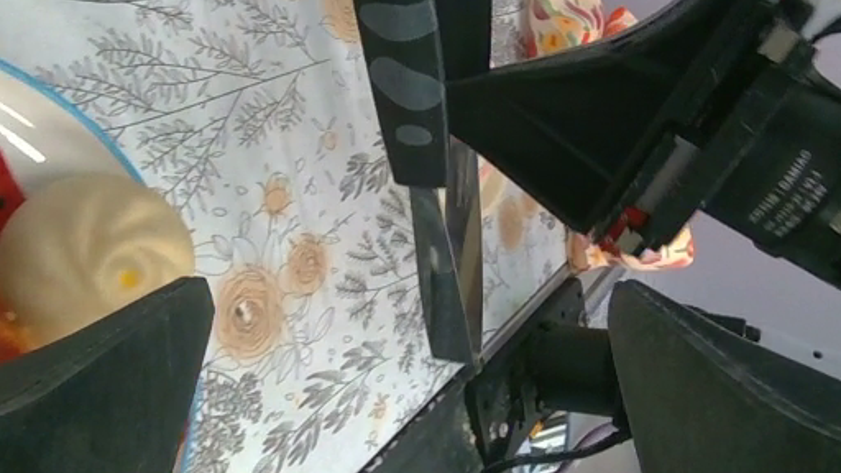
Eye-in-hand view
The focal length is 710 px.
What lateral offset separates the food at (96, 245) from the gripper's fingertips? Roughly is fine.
From here, 9 cm to the left.

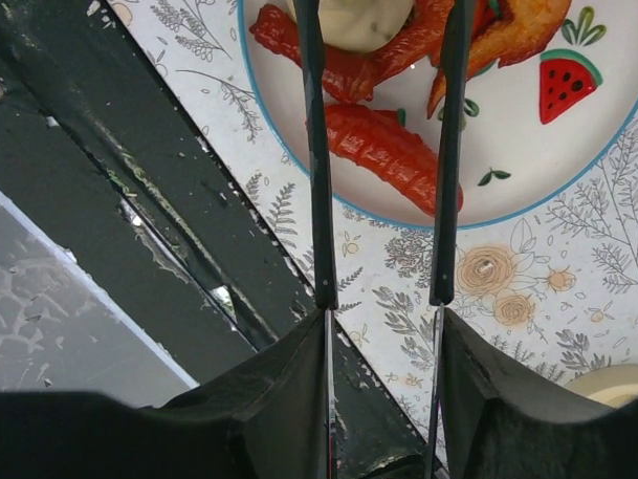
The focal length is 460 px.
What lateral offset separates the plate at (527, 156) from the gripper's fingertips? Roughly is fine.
From here, 8 cm to the right.

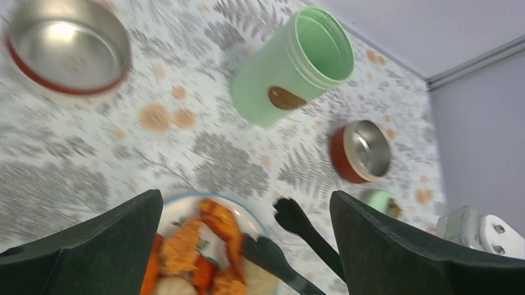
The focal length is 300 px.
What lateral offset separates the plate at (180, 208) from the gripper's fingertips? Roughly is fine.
From here, 8 cm to the left.

